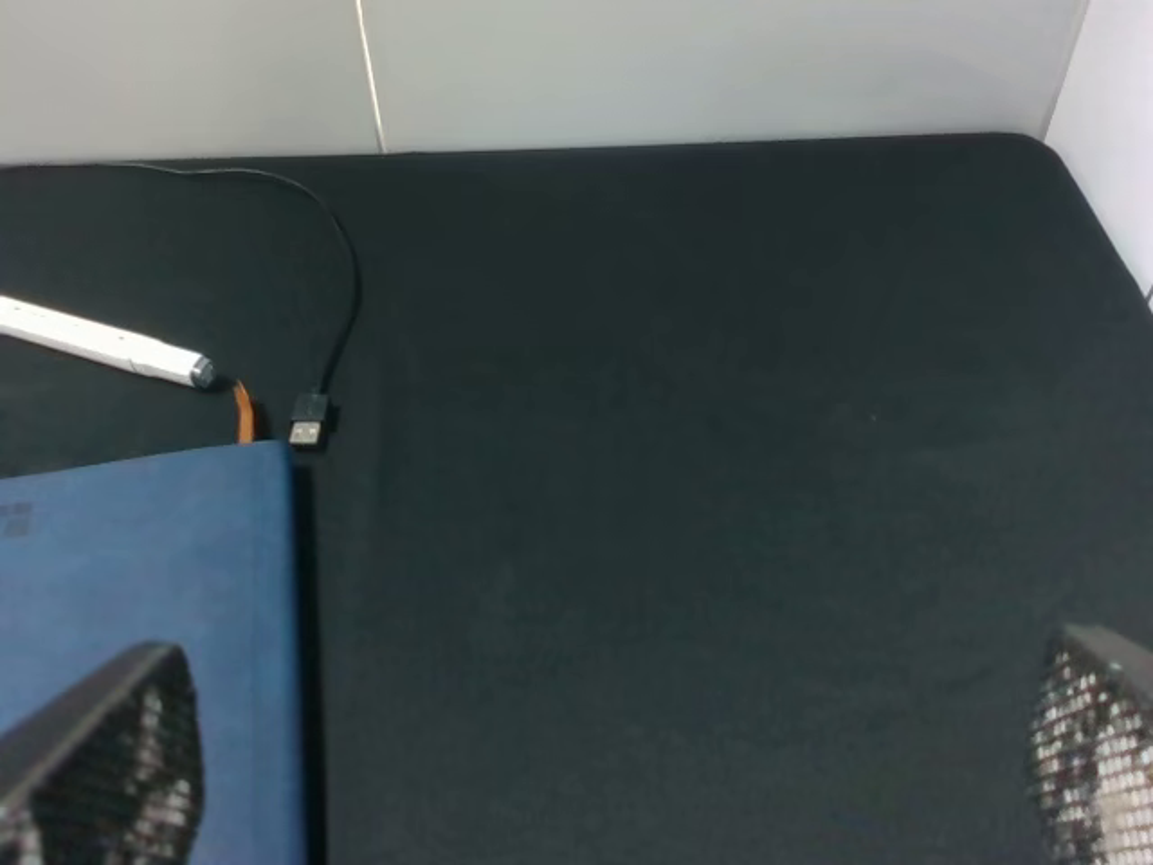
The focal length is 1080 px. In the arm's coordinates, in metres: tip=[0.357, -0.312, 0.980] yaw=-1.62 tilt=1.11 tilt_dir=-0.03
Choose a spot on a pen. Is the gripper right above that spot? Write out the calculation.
Pen: at (99, 345)
Going straight down, the gripper lands: below the image
Error right in the image ≈ -0.227 m
Error up in the image ≈ 0.306 m
Image right, in the arm's axes = (cos(yaw), sin(yaw)) = (cos(-1.62), sin(-1.62)) = (-0.049, -0.999)
Image up, in the arm's axes = (-sin(yaw), cos(yaw)) = (0.999, -0.049)
Move = error right × image right + error up × image up = -0.227 × (-0.049, -0.999) + 0.306 × (0.999, -0.049) = (0.317, 0.212) m
Target = tip + move = (0.357, -0.312) + (0.317, 0.212) = (0.674, -0.100) m
Distance to move = √(0.317² + 0.212²) = 0.381 m
Lined up (within 0.02 m)? 0.381 ≥ 0.02, so no
